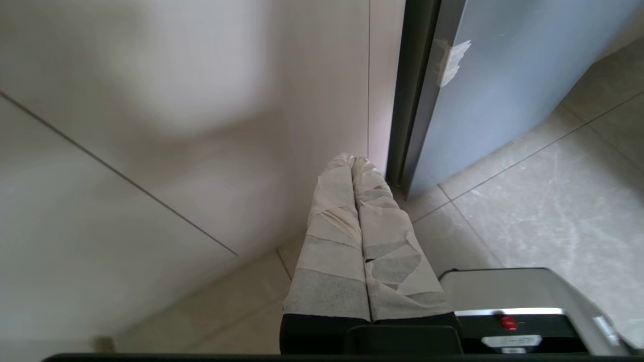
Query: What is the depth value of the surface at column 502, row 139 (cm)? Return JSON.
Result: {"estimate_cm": 108.7}
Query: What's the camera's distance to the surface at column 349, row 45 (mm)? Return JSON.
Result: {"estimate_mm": 547}
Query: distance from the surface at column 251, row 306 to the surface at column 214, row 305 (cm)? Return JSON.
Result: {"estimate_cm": 12.1}
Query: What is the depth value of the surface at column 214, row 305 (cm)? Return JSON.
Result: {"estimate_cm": 108.5}
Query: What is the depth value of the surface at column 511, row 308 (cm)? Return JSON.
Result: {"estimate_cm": 70.5}
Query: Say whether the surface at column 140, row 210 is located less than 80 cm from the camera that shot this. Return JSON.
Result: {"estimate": true}
